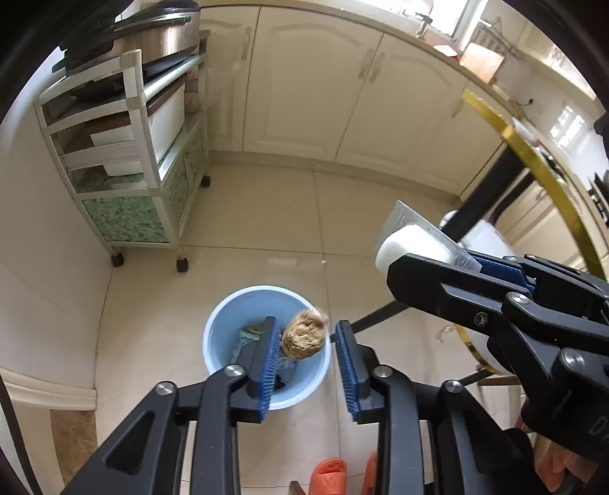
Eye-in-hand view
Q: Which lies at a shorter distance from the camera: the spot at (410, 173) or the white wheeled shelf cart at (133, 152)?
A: white wheeled shelf cart at (133, 152)
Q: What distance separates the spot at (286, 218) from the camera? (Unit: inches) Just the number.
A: 35.4
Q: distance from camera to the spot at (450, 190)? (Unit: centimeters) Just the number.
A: 121.3
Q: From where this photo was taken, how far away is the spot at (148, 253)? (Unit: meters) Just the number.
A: 0.704
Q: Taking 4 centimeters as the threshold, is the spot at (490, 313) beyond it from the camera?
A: yep
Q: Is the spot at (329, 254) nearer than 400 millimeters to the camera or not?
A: nope
